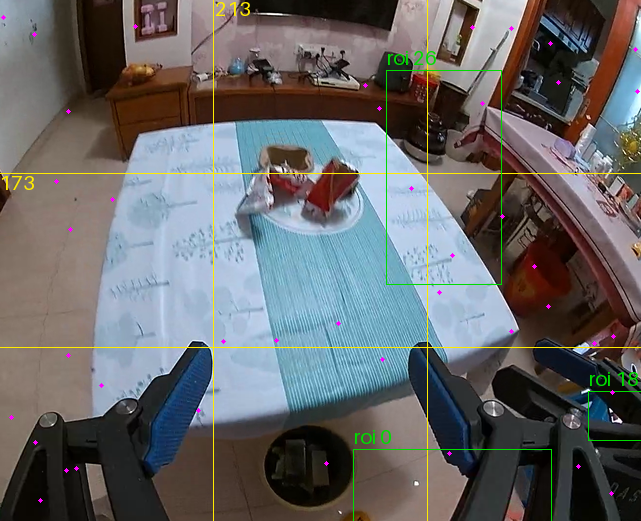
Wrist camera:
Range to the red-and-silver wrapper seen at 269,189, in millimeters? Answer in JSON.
{"answer_mm": 439}

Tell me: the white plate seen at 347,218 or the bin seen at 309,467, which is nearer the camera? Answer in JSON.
{"answer": "white plate"}

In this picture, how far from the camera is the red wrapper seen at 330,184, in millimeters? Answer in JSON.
{"answer_mm": 464}

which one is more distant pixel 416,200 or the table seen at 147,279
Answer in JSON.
{"answer": "pixel 416,200"}

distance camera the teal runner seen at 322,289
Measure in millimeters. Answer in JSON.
{"answer_mm": 416}

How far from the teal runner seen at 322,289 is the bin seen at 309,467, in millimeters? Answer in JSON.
{"answer_mm": 622}

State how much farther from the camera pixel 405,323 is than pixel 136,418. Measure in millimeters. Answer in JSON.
{"answer_mm": 340}

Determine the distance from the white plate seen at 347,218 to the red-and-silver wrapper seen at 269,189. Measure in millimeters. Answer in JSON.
{"answer_mm": 149}

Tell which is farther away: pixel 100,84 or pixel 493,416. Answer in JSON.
{"answer": "pixel 100,84"}

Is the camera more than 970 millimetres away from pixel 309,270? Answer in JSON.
{"answer": false}

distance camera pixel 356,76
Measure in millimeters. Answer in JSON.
{"answer_mm": 2053}

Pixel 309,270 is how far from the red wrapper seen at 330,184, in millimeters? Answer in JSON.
{"answer_mm": 140}

